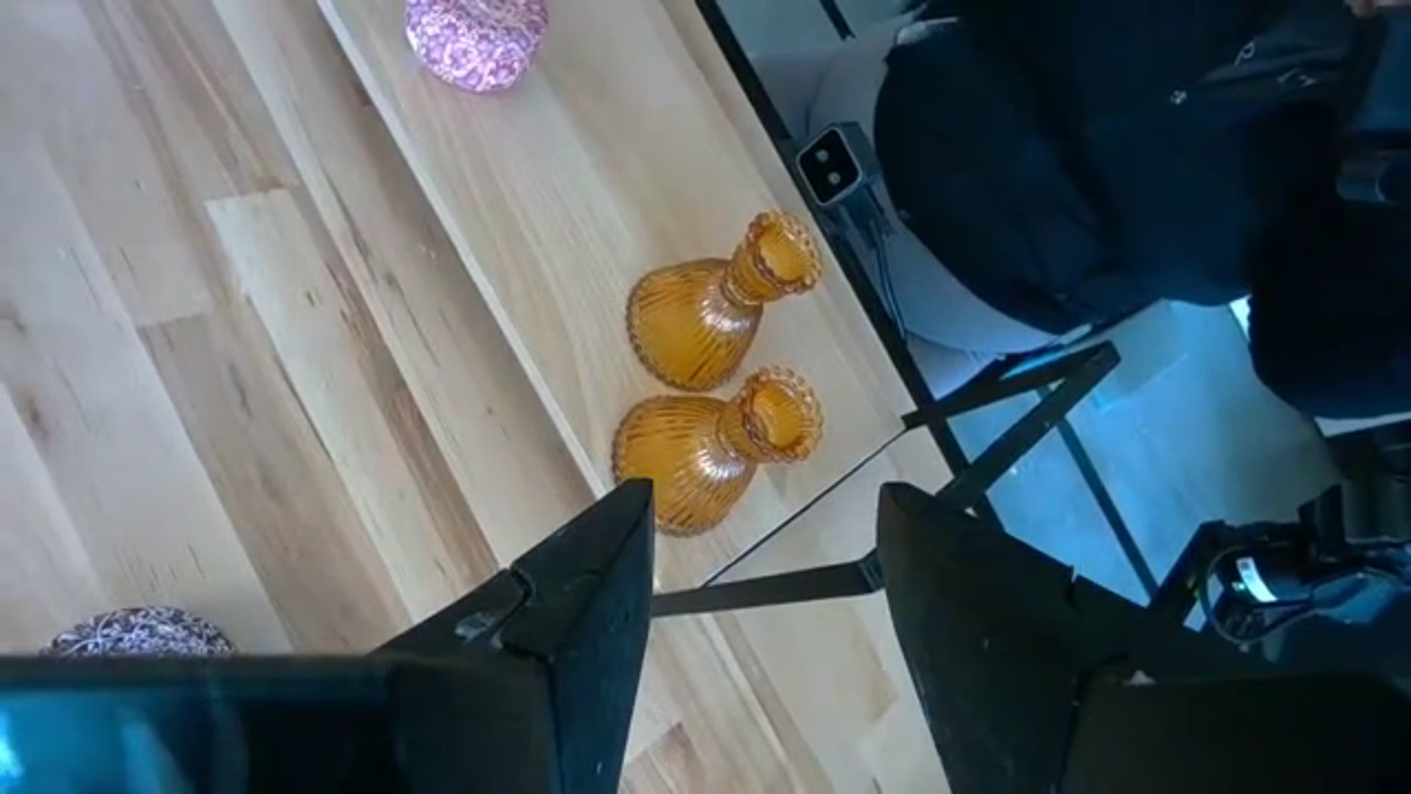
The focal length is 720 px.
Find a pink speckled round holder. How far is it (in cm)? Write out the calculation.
Pixel: (472, 36)
Endpoints: (411, 46), (539, 46)
Size in pixels = 539 − 411 = 128 px
Actual size ≈ 6.0 cm
Depth = focal length × actual size / size in pixels = 720 × 6.0 / 128 = 33.8 cm
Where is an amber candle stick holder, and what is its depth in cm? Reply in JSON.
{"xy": [697, 301], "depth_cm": 34.6}
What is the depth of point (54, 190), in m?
0.295
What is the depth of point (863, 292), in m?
0.533
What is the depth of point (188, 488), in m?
0.287
